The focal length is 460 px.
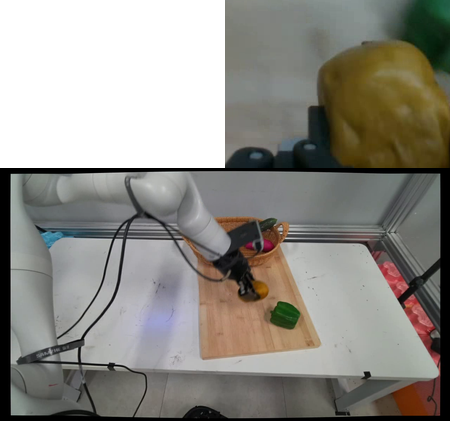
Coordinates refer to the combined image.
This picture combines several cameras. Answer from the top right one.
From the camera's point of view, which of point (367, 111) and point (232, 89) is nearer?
point (367, 111)

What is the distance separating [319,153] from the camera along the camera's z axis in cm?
13.0

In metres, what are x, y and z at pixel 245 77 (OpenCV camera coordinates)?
(-0.062, -0.004, 0.306)

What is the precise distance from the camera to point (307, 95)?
304 mm

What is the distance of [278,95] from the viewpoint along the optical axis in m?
0.304

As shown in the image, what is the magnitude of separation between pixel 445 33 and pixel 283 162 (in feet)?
0.511

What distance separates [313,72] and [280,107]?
3.2 cm

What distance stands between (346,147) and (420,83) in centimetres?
3.4

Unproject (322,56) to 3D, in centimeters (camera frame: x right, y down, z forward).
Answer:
(-1.0, -1.8, 30.9)

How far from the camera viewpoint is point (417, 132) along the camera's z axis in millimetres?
154

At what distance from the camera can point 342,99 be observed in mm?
160

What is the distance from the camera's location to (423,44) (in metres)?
0.286

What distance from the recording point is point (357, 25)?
313 mm

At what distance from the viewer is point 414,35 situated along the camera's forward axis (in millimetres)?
284

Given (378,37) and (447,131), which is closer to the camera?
(447,131)

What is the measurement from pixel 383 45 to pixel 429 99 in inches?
1.10
